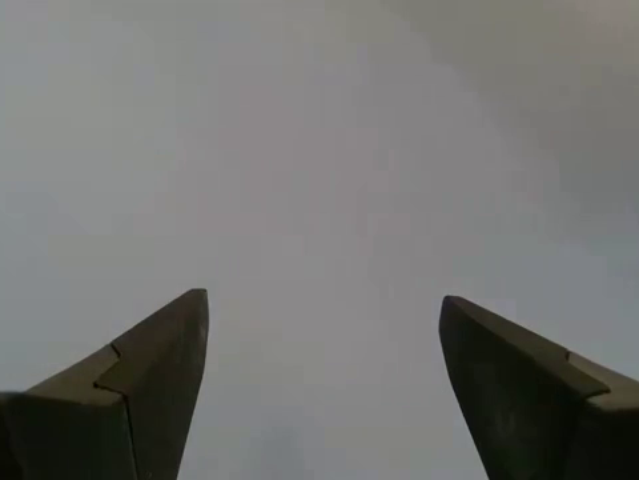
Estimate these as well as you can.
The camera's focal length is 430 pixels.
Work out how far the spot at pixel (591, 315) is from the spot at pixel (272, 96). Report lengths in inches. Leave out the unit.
9
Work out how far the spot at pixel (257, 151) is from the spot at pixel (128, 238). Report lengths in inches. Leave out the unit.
4
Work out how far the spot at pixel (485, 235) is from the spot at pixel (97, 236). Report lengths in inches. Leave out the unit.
9
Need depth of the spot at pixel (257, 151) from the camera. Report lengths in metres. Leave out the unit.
0.25
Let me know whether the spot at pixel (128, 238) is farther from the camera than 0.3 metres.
no
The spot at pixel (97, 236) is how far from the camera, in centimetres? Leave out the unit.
21
